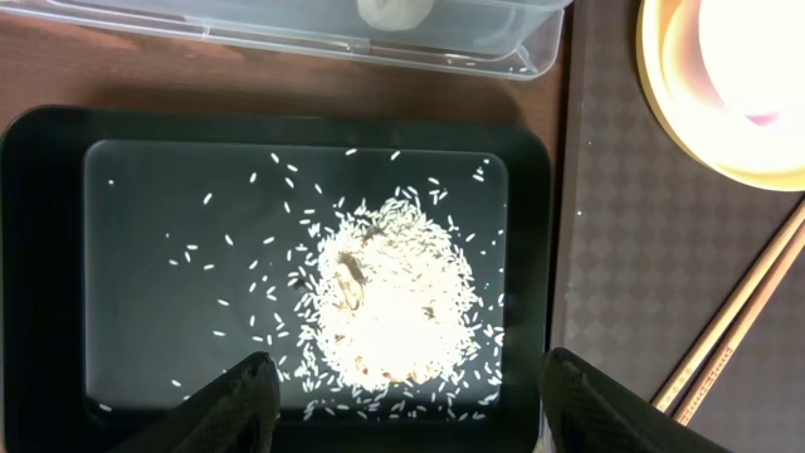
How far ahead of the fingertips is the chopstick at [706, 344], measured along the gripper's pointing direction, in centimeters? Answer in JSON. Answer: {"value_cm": 12.9}
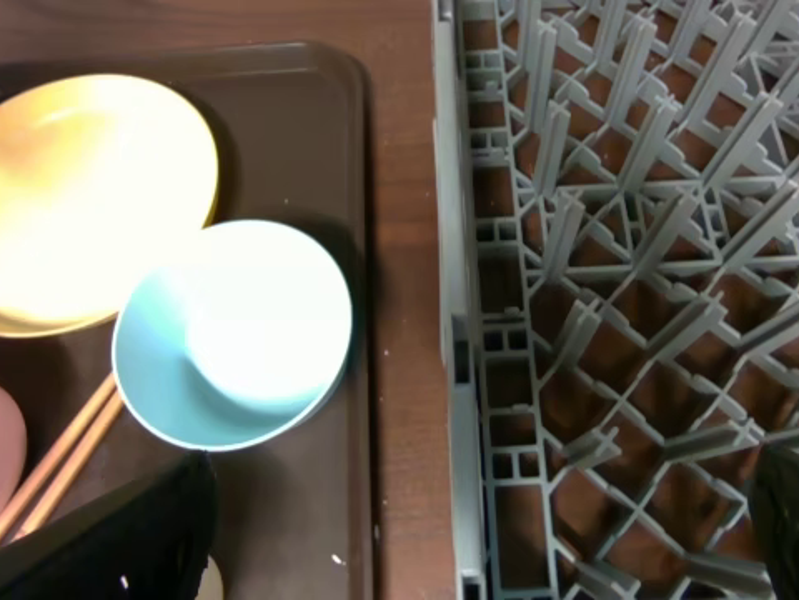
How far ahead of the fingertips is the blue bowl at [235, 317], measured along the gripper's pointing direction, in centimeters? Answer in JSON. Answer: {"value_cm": 20.1}
